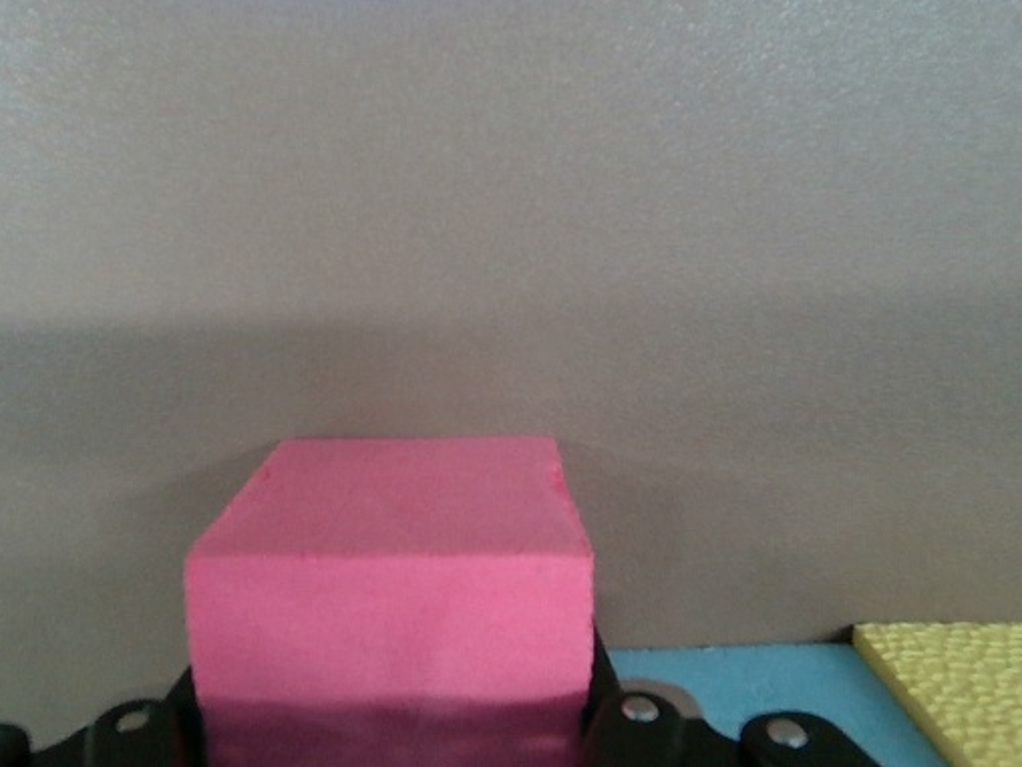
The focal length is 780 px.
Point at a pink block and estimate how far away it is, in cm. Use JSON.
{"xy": [391, 604], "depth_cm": 10.6}
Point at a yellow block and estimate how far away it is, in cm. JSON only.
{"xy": [1004, 695], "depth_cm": 14.7}
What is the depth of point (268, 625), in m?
0.107
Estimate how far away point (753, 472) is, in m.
0.166
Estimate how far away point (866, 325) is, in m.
0.158
